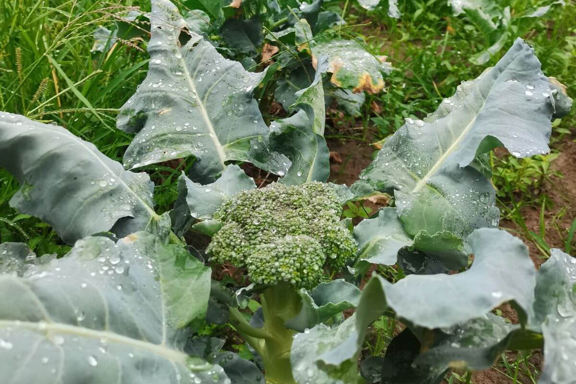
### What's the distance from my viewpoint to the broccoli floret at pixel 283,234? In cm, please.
Roughly 63.3 cm

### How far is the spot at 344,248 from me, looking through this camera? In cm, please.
Roughly 62.9 cm

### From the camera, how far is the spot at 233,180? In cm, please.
Roughly 69.3 cm

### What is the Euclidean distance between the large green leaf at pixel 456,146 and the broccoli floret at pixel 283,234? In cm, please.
Roughly 19.1 cm

